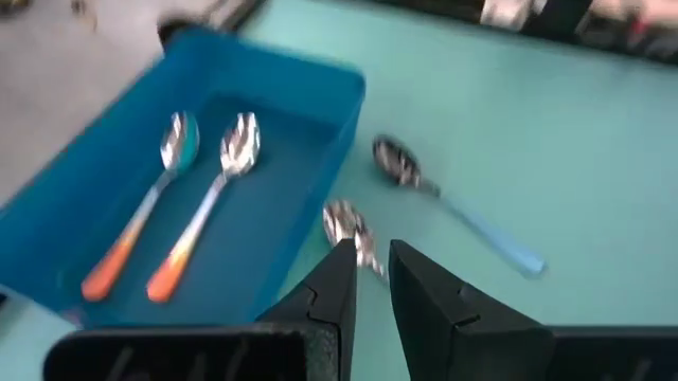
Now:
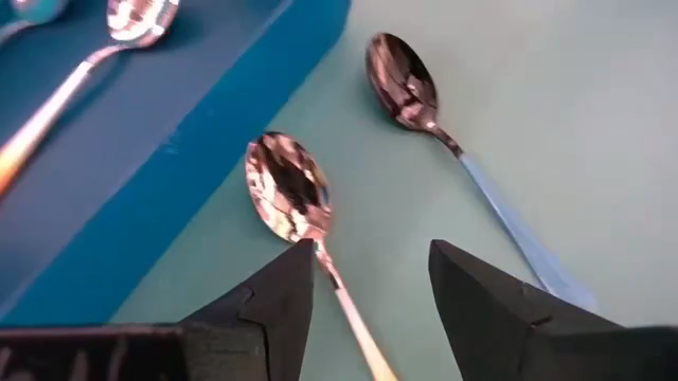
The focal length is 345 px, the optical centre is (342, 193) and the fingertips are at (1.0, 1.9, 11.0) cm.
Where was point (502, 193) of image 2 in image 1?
[472, 213]
